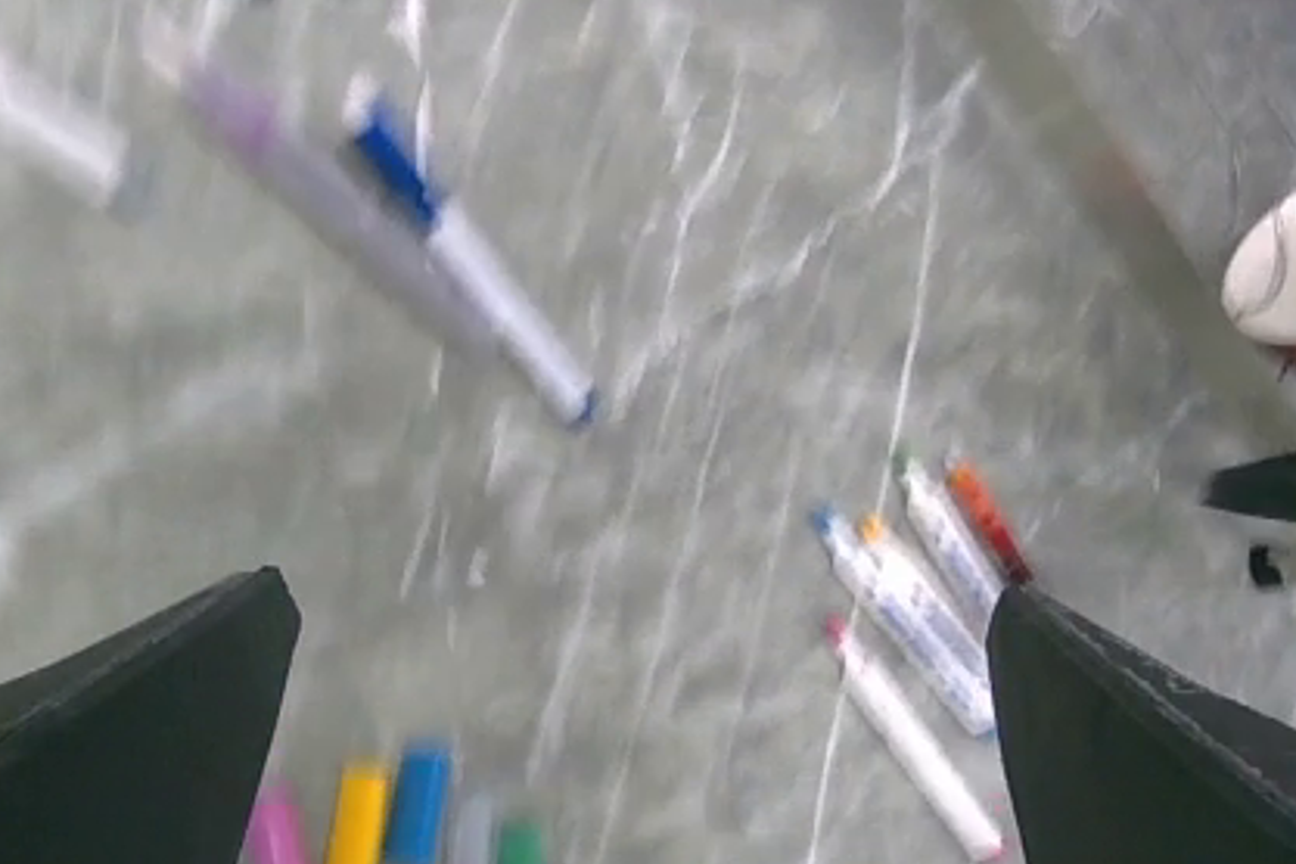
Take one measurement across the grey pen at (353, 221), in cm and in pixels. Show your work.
True size ≈ 12.0 cm
Edge pixels: (151, 36), (495, 350)
Size in pixels = √((495 - 151)² + (350 - 36)²) = 466 px
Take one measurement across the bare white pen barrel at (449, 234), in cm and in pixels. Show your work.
True size ≈ 11.5 cm
Edge pixels: (348, 96), (589, 425)
Size in pixels = √((589 - 348)² + (425 - 96)²) = 408 px
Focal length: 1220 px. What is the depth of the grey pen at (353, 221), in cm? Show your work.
Depth = focal length · true size / size in pixels = 1220 · 12.0 / 466 = 31.4 cm
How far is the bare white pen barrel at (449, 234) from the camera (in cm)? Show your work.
Depth = focal length · true size / size in pixels = 1220 · 11.5 / 408 = 34.4 cm
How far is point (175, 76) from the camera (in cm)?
31.0
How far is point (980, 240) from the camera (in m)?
0.49
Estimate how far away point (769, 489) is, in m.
0.41
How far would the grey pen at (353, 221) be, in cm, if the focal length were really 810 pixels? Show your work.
Depth = focal length · true size / size in pixels = 810 · 12.0 / 466 = 20.9 cm
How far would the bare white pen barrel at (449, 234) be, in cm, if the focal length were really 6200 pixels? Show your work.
Depth = focal length · true size / size in pixels = 6200 · 11.5 / 408 = 174.8 cm
